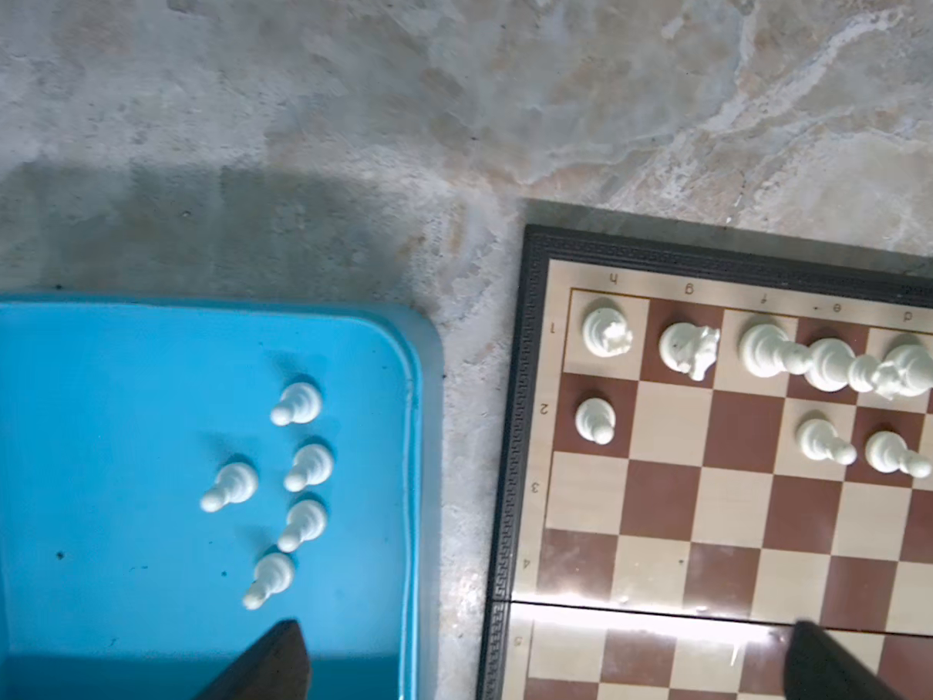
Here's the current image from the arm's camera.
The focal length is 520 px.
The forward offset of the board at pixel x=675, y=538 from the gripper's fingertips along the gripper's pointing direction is 101 millimeters.
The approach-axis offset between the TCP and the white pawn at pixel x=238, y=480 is 109 millimeters.
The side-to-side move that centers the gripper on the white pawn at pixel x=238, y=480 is 123 millimeters to the left.
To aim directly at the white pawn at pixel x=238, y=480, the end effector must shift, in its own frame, down.
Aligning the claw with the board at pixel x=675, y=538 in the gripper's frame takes 57 millimeters to the right and 78 millimeters down.
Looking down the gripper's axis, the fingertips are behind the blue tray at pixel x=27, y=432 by 118 millimeters.
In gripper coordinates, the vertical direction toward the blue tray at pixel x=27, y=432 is down.
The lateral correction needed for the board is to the right.
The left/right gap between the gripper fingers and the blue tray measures 211 millimeters to the left.
